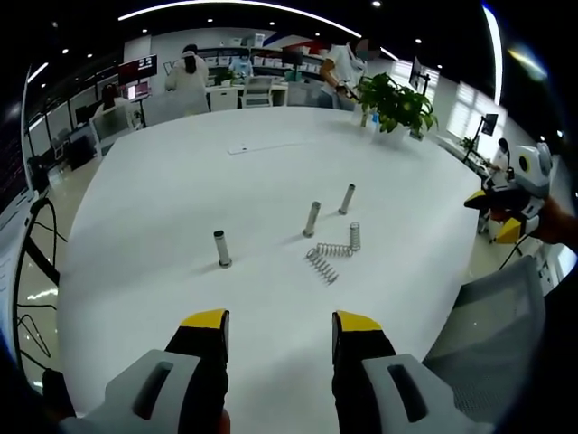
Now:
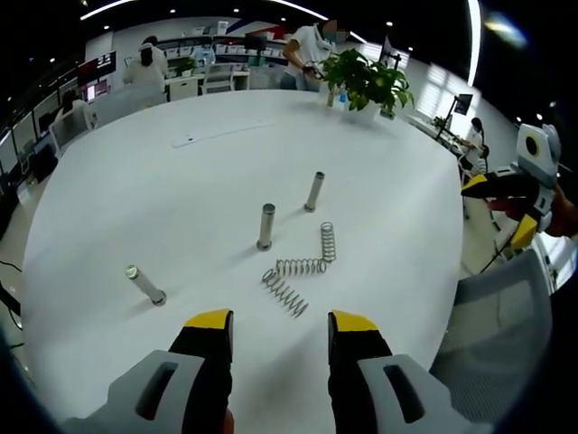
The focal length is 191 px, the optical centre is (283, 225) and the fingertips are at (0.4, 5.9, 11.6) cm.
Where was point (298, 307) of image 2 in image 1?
[331, 277]
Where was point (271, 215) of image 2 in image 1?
[318, 210]
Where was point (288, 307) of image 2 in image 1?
[324, 277]
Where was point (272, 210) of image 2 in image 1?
[318, 206]
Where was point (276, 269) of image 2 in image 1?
[317, 249]
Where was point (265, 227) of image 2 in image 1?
[311, 219]
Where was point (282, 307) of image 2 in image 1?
[319, 276]
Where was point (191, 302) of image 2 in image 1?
[251, 267]
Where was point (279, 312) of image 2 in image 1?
[317, 280]
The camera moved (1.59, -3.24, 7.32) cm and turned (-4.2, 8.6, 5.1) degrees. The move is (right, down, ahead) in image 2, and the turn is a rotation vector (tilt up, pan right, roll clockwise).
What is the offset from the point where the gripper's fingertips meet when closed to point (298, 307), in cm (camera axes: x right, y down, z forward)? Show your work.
Same point in image 1: (331, 277)
Lens distortion: small
Without the rotation = (331, 277) rotated by (4.2, -8.6, -5.1) degrees = (305, 258)
Shift in y = 258 − 307 = -49 px
Pixels from centre = 258 − 225 = 33 px
Depth = (focal length × move down − pixels from centre × move ahead) / shift = (191 × (-3.24) − 33 × 7.32) / (-49) = (-618.84 − 241.56) / (-49) = -860.4 / (-49) = 17.6 cm
Right of the camera ≈ 1.4 cm
Down from the camera ≈ 8.1 cm
Offset = (right, down, depth) − fingertips = (1.4, 8.1, 17.6) − (0.4, 5.9, 11.6) = (1.0, 2.2, 6.0) cm
Between the fingers? no
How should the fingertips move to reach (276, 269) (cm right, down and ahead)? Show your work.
Same point in image 1: (317, 249)
Lens distortion: small
Without the rotation = (317, 249) rotated by (4.2, -8.6, -5.1) degrees = (289, 233)
Shift in y = 233 − 269 = -36 px
Pixels from centre = 233 − 225 = 8 px
Depth = (focal length × move down − pixels from centre × move ahead) / shift = (191 × (-3.24) − 8 × 7.32) / (-36) = (-618.84 − 58.56) / (-36) = -677.4 / (-36) = 18.8 cm
Right of the camera = (x − centre x) × depth / focal length = (276 − 283) × 18.8 / 191 = -0.7 cm
Down from the camera = (y − centre y) × depth / focal length = (269 − 225) × 18.8 / 191 = 4.3 cm
Offset = (right, down, depth) − fingertips = (-0.7, 4.3, 18.8) − (0.4, 5.9, 11.6) = (-1.1, -1.6, 7.2) cm
Between the fingers? no
